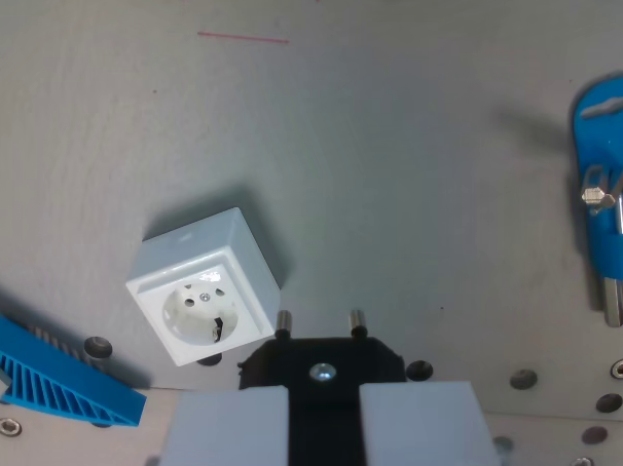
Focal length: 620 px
Which is nearer to us in this shot, the point at (x=321, y=56) or the point at (x=446, y=281)?
the point at (x=321, y=56)
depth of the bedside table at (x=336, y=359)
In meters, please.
not in frame
Is the white socket in excess of 0.7 m from the lens?
no
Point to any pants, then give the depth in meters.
pants not found
Which is nearer to the camera, would you say: the blue fixture at (x=607, y=166) or the point at (x=127, y=434)?
the blue fixture at (x=607, y=166)
Tell me the distance from the camera to the grey table at (x=389, y=187). In meters, please.
about 0.343 m
How far into the scene is the point at (x=57, y=389), counting from the camera? In meters, please.
about 0.378 m
